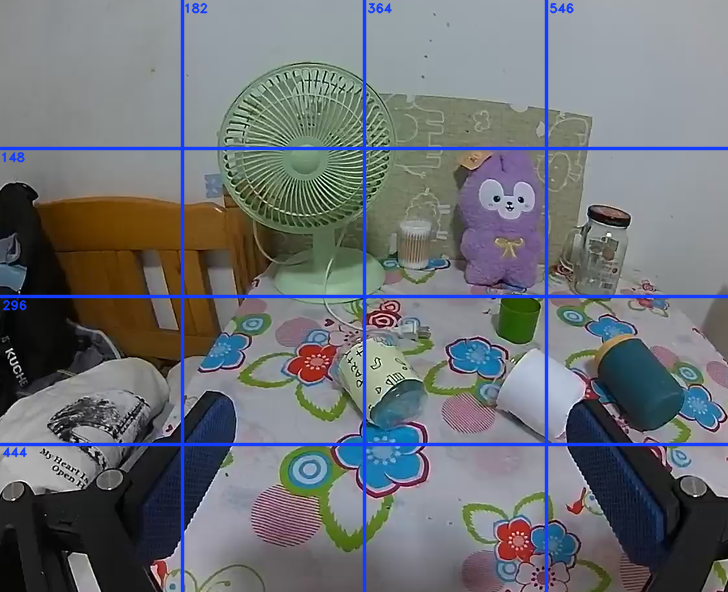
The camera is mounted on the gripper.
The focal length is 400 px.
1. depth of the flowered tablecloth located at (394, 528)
26.7 cm
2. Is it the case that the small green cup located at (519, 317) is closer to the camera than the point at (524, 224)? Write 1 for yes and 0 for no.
1
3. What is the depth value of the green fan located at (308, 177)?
44.5 cm
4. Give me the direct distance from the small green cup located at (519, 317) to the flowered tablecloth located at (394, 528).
29.5 cm
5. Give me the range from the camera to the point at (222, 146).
44.0 cm
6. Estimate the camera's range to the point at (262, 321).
52.7 cm
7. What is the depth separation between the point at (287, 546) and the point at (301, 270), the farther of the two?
36.7 cm
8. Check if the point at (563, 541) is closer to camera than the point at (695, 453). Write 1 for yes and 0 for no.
1
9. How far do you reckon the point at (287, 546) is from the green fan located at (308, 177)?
37.5 cm
